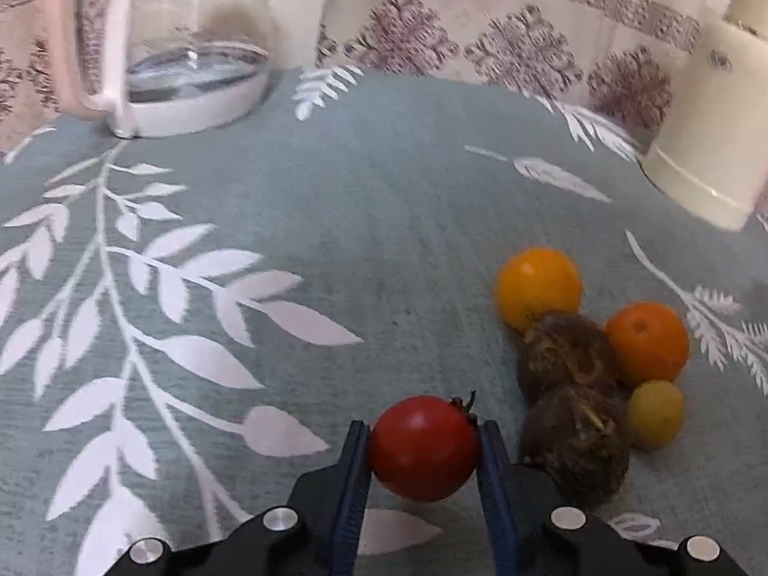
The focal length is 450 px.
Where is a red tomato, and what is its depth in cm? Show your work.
Pixel: (422, 449)
Edges: (369, 449), (479, 449)
Size in pixels = 479 - 369 = 110 px
True size ≈ 2.9 cm
Depth = focal length * true size / size in pixels = 450 * 2.9 / 110 = 11.9 cm
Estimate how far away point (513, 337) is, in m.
0.191
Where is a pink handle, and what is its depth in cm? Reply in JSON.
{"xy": [74, 100], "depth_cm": 20.9}
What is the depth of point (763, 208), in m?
0.647
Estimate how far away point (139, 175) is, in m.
0.229
